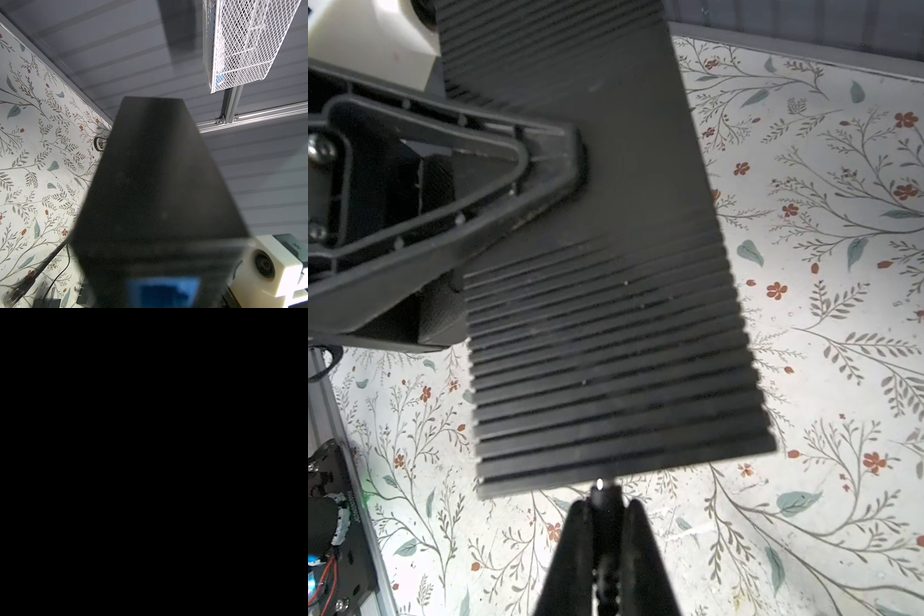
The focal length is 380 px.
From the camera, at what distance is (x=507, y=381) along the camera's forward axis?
0.088 meters

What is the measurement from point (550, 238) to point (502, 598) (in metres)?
0.372

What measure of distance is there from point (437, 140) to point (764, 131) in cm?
40.6

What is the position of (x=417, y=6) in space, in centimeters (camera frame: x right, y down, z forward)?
(-7.2, -10.3, 13.5)

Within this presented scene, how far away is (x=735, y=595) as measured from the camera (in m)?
0.276

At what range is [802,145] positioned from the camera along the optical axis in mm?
392

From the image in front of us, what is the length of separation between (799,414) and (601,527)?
266 millimetres

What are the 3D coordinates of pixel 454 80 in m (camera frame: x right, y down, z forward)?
(-0.045, -0.059, 0.104)

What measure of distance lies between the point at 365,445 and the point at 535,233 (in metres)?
0.534

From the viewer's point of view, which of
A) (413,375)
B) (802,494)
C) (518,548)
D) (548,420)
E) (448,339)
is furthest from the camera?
(413,375)

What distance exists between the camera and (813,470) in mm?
285

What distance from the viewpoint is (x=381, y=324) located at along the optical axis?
0.118m

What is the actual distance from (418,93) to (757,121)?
418mm

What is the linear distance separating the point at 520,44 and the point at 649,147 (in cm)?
4.7

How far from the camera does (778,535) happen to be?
27.9cm

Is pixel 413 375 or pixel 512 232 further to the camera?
pixel 413 375

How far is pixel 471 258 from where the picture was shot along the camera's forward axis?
96 millimetres

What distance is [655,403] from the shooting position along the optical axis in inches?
3.17

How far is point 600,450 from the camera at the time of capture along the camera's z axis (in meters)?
0.081

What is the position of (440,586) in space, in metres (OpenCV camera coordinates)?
(-0.173, 0.256, 0.372)

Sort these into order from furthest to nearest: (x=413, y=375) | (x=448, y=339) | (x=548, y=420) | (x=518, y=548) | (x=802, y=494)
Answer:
(x=413, y=375) > (x=518, y=548) > (x=802, y=494) > (x=448, y=339) > (x=548, y=420)

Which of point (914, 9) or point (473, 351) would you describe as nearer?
point (473, 351)

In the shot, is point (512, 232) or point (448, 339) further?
point (448, 339)
